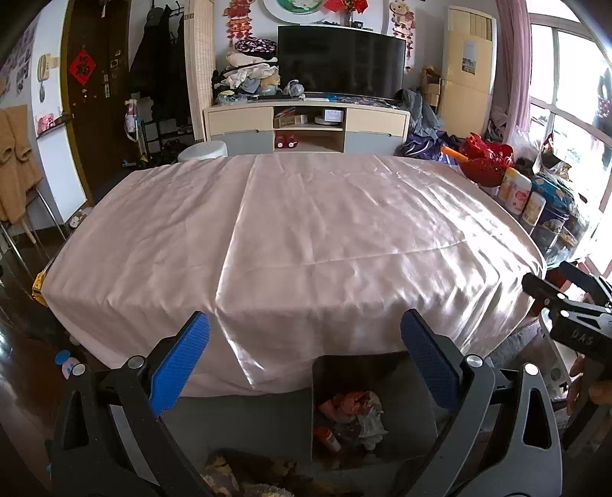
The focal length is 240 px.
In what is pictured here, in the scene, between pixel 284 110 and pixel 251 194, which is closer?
pixel 251 194

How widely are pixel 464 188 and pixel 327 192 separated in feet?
1.27

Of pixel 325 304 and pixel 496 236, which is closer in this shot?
pixel 325 304

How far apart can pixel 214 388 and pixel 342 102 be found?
5.712 feet

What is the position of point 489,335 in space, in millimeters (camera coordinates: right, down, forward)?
(374, 182, 347)

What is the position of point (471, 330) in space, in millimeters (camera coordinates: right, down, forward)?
(297, 151, 328)

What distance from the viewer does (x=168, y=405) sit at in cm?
6.0

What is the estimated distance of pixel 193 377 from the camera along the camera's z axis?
334mm

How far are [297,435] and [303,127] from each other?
1.72m

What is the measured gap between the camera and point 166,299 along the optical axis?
0.24 m

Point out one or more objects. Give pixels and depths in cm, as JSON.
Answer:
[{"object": "low cabinet", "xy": [306, 126], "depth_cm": 155.3}, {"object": "pink cloth", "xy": [291, 237], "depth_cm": 34.0}]

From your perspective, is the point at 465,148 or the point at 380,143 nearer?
the point at 465,148

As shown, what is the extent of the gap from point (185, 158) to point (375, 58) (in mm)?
1698

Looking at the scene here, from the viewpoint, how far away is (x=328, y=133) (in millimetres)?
1714

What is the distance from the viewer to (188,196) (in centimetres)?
44.0

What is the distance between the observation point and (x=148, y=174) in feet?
1.86

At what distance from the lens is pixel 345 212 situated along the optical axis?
0.40 m

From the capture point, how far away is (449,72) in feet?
4.30
